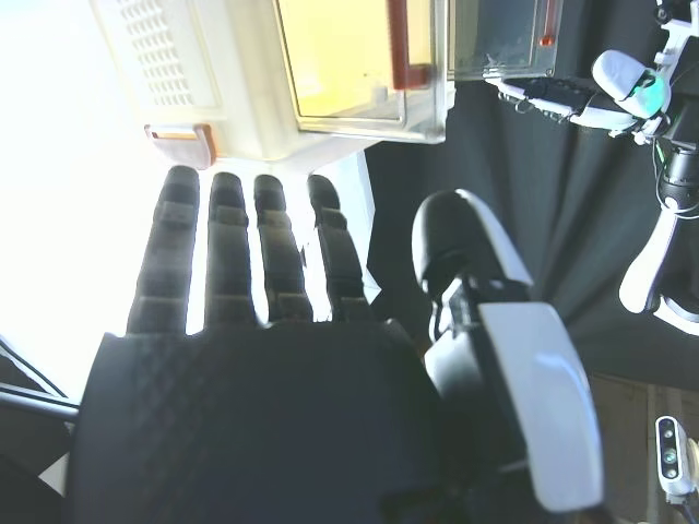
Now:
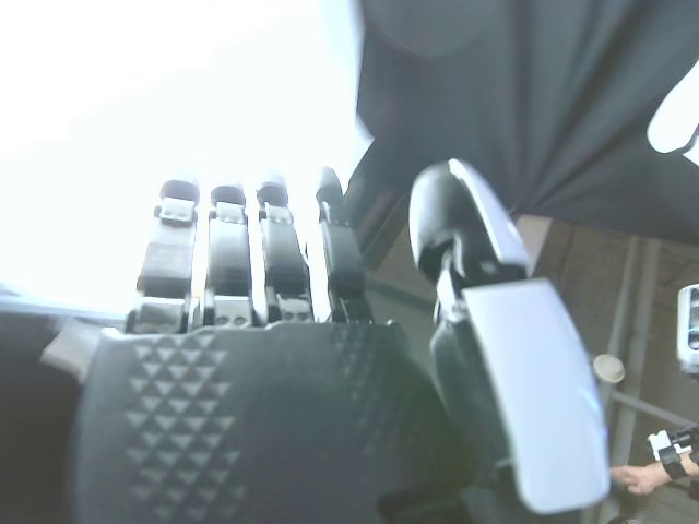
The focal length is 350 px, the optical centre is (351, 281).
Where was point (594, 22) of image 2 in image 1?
[558, 204]
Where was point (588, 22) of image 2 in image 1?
[552, 204]
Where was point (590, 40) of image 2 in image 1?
[557, 217]
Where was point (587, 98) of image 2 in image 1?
[563, 260]
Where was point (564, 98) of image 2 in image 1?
[543, 259]
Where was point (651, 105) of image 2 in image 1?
[620, 265]
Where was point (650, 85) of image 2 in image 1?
[615, 250]
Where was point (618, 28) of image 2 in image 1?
[578, 208]
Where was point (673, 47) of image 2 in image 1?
[626, 221]
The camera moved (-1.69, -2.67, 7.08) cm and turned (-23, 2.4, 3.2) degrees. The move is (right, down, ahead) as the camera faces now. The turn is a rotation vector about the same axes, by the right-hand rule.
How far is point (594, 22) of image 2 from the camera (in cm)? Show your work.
Same point in image 1: (558, 204)
Lens distortion: too large to triangulate
Depth by eye ≈ 56.9 cm
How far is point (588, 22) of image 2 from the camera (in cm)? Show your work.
Same point in image 1: (552, 204)
Lens distortion: too large to triangulate
Depth by eye ≈ 57.1 cm
